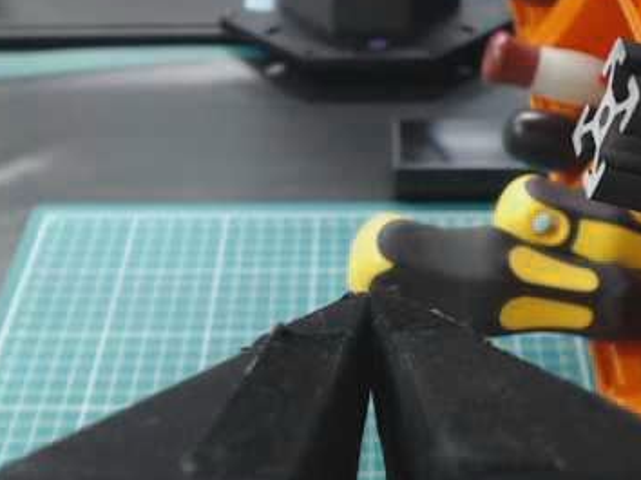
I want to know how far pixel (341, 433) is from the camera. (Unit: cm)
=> 11.5
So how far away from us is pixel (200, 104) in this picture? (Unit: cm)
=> 67.1
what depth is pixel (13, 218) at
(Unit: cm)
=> 59.4
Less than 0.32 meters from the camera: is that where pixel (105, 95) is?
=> No
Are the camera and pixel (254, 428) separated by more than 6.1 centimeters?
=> Yes
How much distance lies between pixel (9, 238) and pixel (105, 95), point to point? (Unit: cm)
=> 13.3
